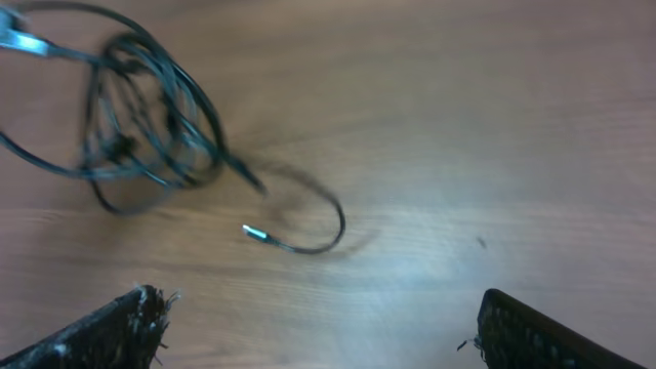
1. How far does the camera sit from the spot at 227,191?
Somewhere near 0.440 meters.
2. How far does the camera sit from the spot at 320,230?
Somewhere near 0.386 meters.
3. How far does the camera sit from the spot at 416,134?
Somewhere near 0.393 meters.
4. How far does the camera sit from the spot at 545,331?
Somewhere near 0.068 meters.
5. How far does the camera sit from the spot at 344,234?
Somewhere near 0.376 meters.
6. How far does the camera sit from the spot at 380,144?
Somewhere near 0.402 meters.
